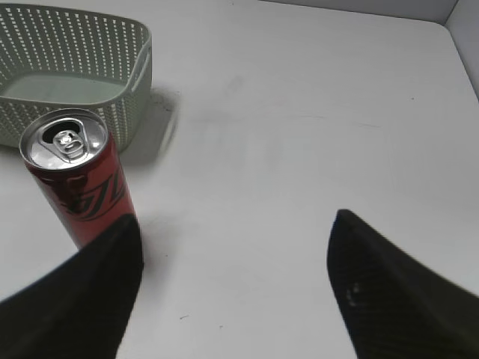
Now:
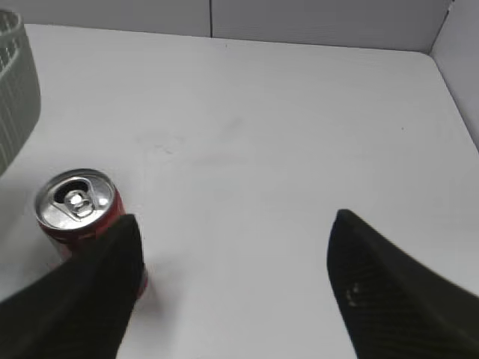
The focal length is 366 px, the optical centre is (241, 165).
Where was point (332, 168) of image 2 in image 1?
[336, 136]
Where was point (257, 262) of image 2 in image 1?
[253, 224]
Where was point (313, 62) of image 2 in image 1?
[324, 26]
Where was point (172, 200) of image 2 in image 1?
[169, 158]
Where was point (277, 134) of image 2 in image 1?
[281, 97]
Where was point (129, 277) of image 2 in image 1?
on the gripper
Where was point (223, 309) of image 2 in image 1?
[216, 268]
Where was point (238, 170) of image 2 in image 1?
[239, 132]
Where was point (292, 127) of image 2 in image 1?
[297, 91]
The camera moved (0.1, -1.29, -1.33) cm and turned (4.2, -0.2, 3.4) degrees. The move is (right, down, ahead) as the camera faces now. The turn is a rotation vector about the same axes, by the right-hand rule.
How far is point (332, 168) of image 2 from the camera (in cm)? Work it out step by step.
In image 1: (336, 136)
Lens distortion: small
With the camera's turn undone = (336, 136) rotated by (-4.2, 0.2, -3.4) degrees = (336, 157)
Disparity in y = 157 - 168 = -11 px
Pixels from centre = 157 - 165 = -8 px
Depth = (focal length · move down - pixels from centre · move ahead) / disparity = (366 · (-1.29) - (-8) · (-1.33)) / (-11) = (-472.14 - 10.64) / (-11) = -482.78 / (-11) = 43.9 cm
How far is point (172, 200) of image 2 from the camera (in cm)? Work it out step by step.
In image 1: (169, 158)
Lens distortion: small
With the camera's turn undone = (169, 158) rotated by (-4.2, 0.2, -3.4) degrees = (171, 189)
Disparity in y = 189 - 200 = -11 px
Pixels from centre = 189 - 165 = 24 px
Depth = (focal length · move down - pixels from centre · move ahead) / disparity = (366 · (-1.29) - 24 · (-1.33)) / (-11) = (-472.14 - (-31.92)) / (-11) = -440.22 / (-11) = 40.0 cm
